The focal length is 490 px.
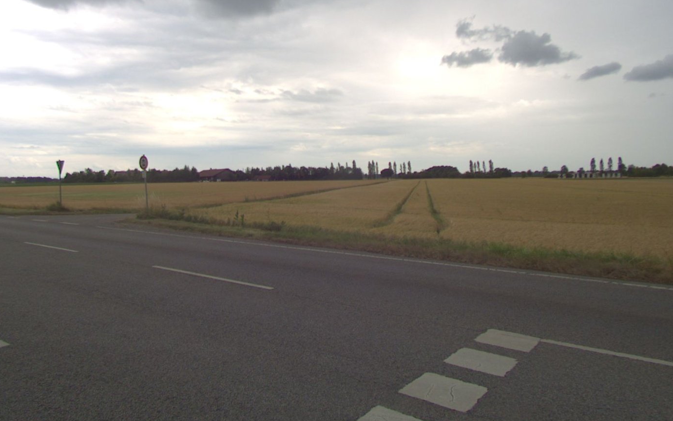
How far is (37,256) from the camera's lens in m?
9.63

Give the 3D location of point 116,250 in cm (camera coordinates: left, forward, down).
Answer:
(509, 1081, 92)

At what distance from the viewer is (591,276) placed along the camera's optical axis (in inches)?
338

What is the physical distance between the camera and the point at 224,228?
17.5 meters

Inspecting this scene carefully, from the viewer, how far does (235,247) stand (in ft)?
38.5

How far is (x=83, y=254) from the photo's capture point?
10135 mm

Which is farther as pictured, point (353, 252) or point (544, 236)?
point (544, 236)

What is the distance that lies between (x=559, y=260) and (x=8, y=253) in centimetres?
1118

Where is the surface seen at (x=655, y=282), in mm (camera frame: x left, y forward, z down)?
(-4803, 8117, 1031)

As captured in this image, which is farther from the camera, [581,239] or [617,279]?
[581,239]

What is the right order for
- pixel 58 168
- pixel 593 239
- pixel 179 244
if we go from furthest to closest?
1. pixel 58 168
2. pixel 593 239
3. pixel 179 244

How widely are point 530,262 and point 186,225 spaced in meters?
12.2

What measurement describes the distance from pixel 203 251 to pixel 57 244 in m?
4.59

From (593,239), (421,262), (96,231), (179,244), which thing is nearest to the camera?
(421,262)

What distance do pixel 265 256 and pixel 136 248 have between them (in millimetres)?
3580

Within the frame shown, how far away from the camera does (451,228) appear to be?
1783 cm

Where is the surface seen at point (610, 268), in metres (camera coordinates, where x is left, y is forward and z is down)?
(-4.48, 8.71, 0.90)

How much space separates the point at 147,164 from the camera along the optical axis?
65.3ft

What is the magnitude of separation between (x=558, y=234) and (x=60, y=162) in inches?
937

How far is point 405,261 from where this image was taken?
9.81m

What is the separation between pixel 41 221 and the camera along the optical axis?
67.6 ft

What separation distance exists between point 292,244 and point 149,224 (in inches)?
325

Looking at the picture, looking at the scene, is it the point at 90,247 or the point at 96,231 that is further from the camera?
the point at 96,231
